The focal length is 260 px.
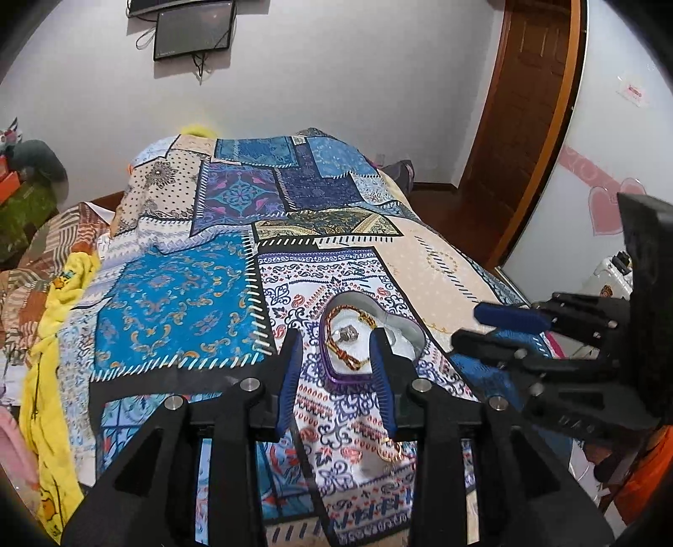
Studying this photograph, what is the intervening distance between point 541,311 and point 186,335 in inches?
12.12

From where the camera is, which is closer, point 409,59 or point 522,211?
point 522,211

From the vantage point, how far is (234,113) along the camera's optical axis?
1136 millimetres

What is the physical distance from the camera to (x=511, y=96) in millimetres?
1260

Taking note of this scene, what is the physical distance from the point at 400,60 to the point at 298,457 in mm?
1860

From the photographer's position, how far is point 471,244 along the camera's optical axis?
5.302 feet

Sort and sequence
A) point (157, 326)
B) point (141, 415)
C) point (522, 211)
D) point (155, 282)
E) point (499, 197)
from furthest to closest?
1. point (499, 197)
2. point (522, 211)
3. point (155, 282)
4. point (157, 326)
5. point (141, 415)

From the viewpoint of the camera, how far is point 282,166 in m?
0.699

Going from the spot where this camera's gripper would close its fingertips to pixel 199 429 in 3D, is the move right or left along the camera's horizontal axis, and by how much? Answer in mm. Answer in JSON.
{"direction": "left", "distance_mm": 40}

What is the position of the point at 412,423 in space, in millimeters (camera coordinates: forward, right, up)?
(62, 21, -43)

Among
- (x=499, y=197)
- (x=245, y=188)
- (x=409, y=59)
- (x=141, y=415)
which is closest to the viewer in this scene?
(x=141, y=415)

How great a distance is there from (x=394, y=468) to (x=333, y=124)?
1648mm

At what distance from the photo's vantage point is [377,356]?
0.331 ft

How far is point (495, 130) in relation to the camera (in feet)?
4.959

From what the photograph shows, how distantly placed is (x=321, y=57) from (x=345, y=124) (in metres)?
0.476

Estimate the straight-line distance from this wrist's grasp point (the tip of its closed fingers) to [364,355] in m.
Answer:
0.093

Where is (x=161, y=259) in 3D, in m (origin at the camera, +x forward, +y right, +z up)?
(0.341, -0.277, 0.019)

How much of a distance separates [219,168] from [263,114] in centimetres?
88.8

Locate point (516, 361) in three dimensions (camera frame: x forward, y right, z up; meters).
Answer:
(0.104, 0.093, -0.047)

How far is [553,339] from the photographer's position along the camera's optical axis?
1.023 ft

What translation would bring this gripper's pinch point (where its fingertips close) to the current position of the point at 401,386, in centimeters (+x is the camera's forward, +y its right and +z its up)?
(-5.3, 2.1, -0.4)

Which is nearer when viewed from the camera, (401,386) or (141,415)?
(401,386)

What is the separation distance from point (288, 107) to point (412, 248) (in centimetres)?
127.6

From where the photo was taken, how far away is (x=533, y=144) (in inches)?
48.16

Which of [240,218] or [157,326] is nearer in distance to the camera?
[157,326]

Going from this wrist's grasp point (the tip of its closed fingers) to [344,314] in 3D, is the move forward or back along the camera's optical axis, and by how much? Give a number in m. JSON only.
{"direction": "forward", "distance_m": 0.115}

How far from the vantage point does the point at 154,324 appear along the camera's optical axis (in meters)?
0.220
